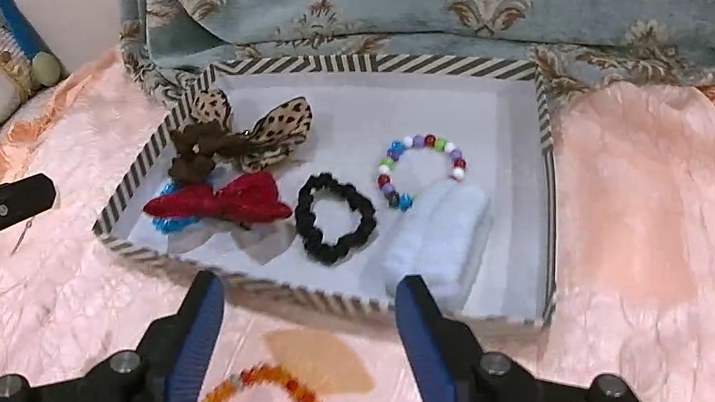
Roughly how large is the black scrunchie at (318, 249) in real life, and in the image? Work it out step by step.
Physical size ≈ 5.6 cm
Opposite edges: (303, 246), (356, 190)
Apparent size = sqrt((356 - 303)^2 + (246 - 190)^2) = 77 px
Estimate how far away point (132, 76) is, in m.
0.505
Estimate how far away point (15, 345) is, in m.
0.269
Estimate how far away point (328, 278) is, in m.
0.262
